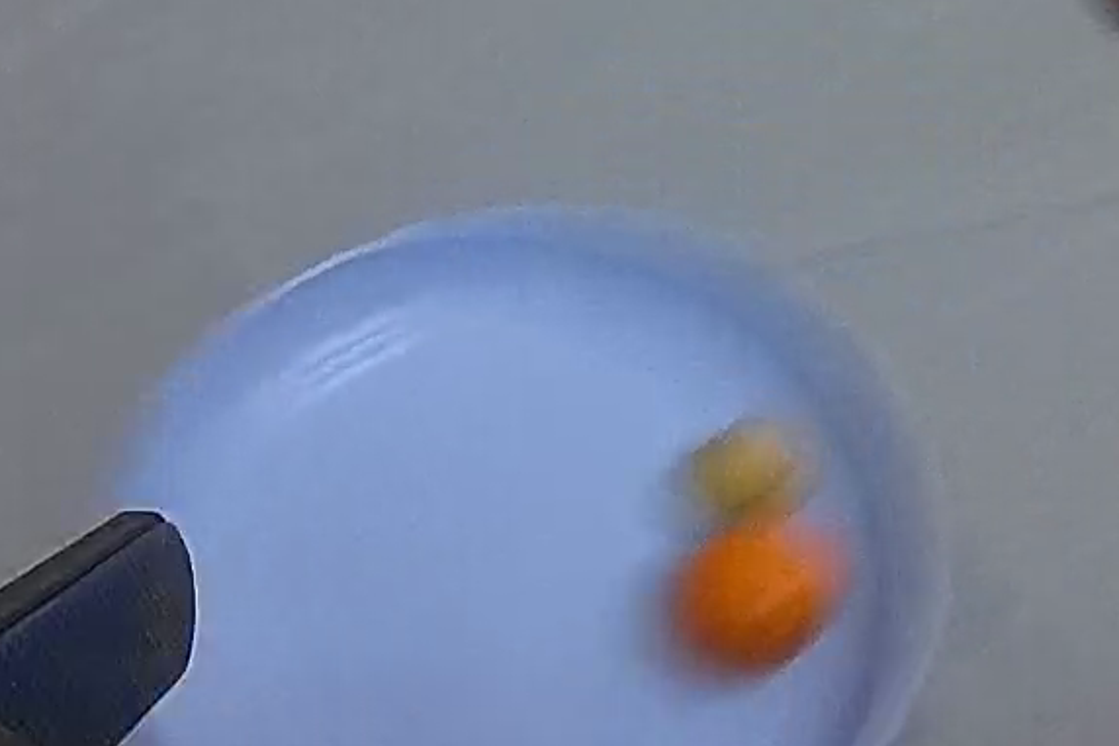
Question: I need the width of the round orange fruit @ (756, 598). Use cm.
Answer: In reality, the round orange fruit @ (756, 598) is 3.8 cm wide.

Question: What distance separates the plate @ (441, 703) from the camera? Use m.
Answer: Looking through the camera, the plate @ (441, 703) is about 0.323 m away.

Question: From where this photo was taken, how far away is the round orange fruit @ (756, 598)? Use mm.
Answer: The round orange fruit @ (756, 598) is at a depth of 312 mm.

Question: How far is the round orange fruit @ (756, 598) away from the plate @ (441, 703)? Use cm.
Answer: Measured point to point, the round orange fruit @ (756, 598) and the plate @ (441, 703) are 7.9 cm apart.

